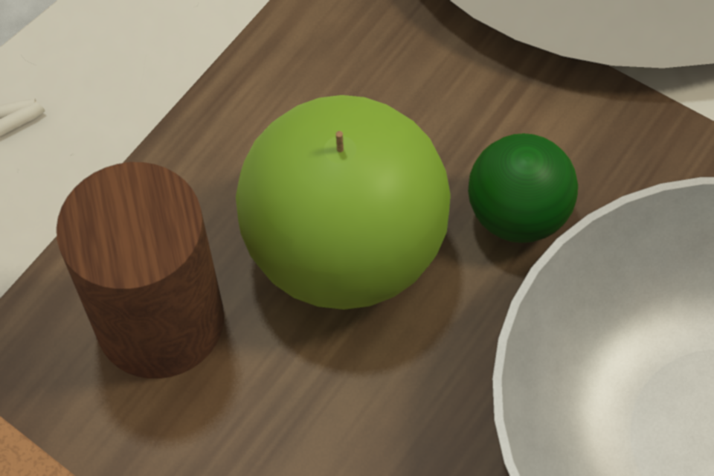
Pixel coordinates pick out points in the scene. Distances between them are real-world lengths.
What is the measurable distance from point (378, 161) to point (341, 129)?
1.8 cm

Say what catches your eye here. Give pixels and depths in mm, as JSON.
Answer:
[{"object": "cylinder", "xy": [143, 268], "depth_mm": 493}]

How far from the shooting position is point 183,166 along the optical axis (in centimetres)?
60.2

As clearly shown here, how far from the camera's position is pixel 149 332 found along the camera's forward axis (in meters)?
0.520

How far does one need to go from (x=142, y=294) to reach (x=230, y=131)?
134 millimetres

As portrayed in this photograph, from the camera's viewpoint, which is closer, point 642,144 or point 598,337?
point 598,337

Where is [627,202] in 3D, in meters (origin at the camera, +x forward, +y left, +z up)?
(0.539, -0.100, 0.013)

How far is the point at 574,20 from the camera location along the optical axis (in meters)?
0.618

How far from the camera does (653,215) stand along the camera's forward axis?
21.56 inches

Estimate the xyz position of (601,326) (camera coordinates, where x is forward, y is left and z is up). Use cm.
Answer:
(54.9, -9.2, -3.4)

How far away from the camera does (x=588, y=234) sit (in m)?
0.538

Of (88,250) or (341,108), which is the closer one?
(88,250)

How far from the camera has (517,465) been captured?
494mm

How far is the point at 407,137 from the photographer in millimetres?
527

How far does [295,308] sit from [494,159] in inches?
3.82

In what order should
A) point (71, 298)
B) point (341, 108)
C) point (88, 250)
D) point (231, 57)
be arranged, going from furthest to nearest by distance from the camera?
point (231, 57)
point (71, 298)
point (341, 108)
point (88, 250)

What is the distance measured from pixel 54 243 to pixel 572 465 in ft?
0.733

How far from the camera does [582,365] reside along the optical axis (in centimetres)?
54.3
